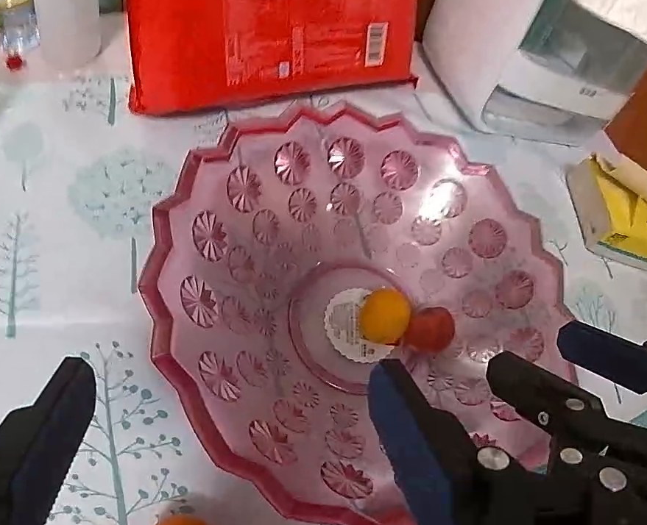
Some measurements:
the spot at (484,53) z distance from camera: 402 millimeters
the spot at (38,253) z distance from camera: 260 millimeters
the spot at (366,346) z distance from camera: 297 millimeters
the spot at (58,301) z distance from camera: 250 millimeters
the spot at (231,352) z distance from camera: 238 millimeters
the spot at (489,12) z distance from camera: 377 millimeters
